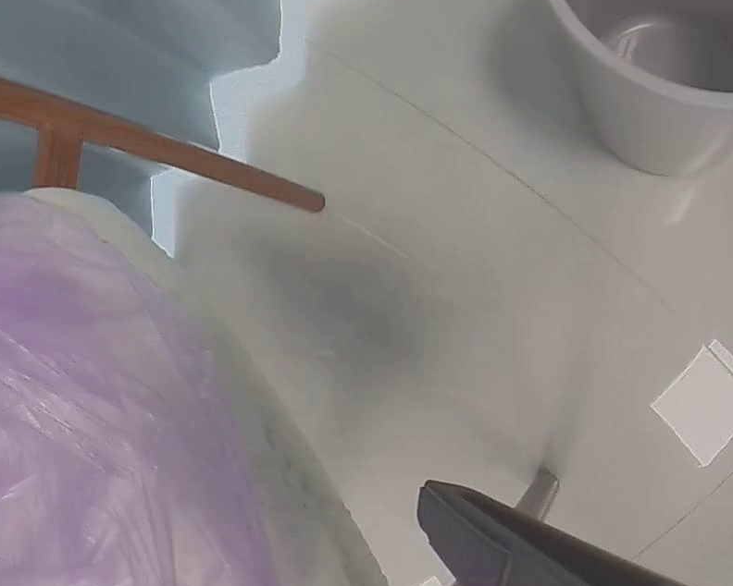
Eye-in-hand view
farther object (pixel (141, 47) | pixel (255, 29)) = pixel (255, 29)
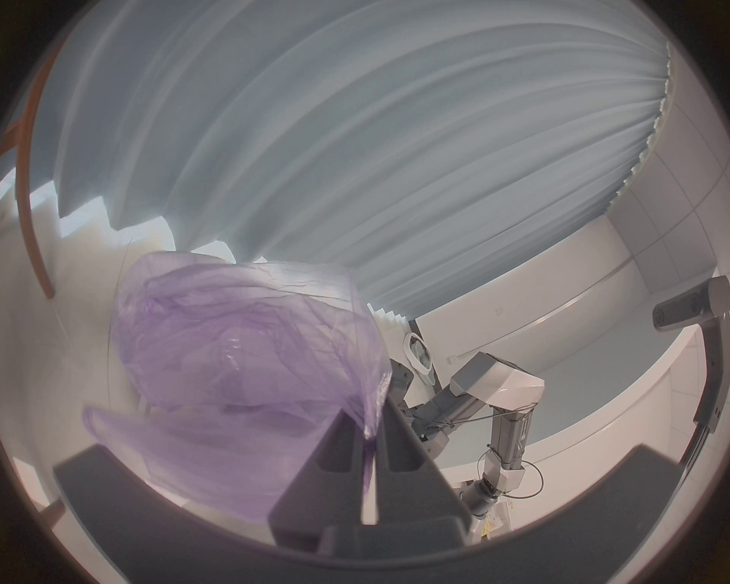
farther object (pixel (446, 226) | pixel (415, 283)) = pixel (415, 283)
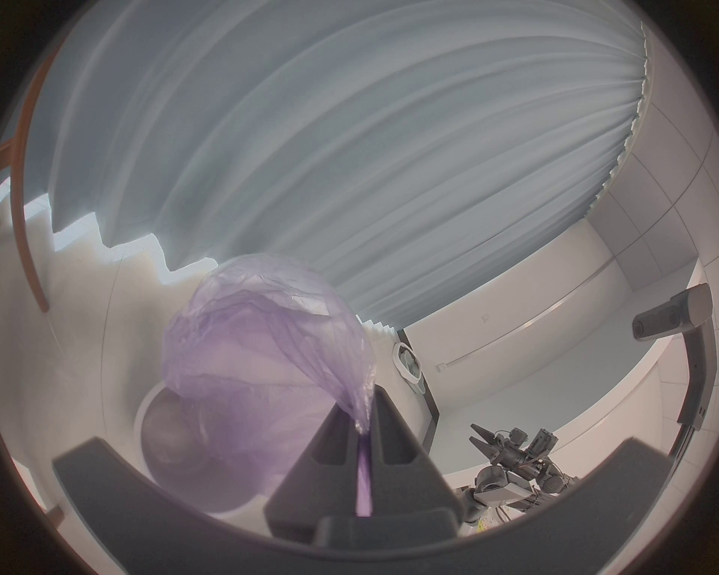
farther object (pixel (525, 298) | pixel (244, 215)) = pixel (525, 298)
